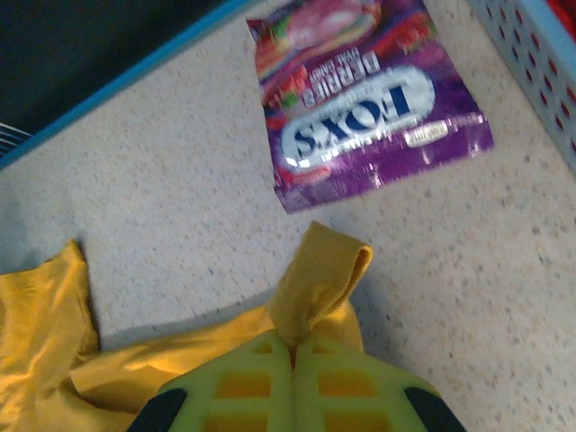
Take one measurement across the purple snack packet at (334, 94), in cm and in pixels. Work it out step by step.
Real size ≈ 12.1 cm
Edges: (264, 114), (450, 62)
Size in pixels = √((450 - 264)² + (114 - 62)²) = 193 px
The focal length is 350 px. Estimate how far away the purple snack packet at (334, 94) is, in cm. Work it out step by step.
Depth = focal length × real size / size in pixels = 350 × 12.1 / 193 = 21.9 cm
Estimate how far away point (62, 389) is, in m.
0.322
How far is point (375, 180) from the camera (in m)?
0.225
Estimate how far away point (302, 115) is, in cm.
23.1
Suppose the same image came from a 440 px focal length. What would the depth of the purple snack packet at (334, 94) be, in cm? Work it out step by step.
Depth = focal length × real size / size in pixels = 440 × 12.1 / 193 = 27.6 cm
